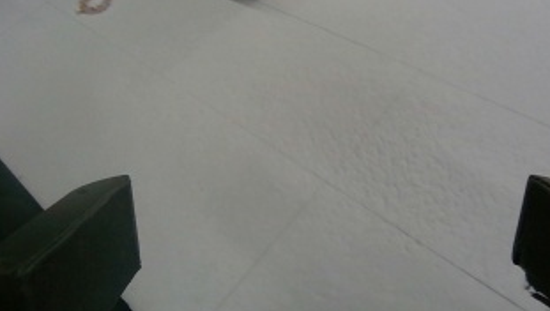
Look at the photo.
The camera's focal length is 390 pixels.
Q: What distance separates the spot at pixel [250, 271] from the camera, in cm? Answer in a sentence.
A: In camera coordinates, the spot at pixel [250, 271] has a depth of 18.4 cm.
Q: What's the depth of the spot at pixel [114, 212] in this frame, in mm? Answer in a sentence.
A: The spot at pixel [114, 212] lies at roughly 78 mm from the camera.
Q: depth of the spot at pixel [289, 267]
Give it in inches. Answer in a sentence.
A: Relative to the camera, the spot at pixel [289, 267] sits at a depth of 7.1 in.
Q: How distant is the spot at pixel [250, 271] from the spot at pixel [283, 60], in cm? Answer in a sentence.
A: The distance from the spot at pixel [283, 60] to the spot at pixel [250, 271] is 13.7 cm.
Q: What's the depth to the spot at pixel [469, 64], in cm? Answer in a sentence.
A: The distance from the camera to the spot at pixel [469, 64] is 22.4 cm.
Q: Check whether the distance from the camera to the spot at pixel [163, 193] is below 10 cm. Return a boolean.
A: False
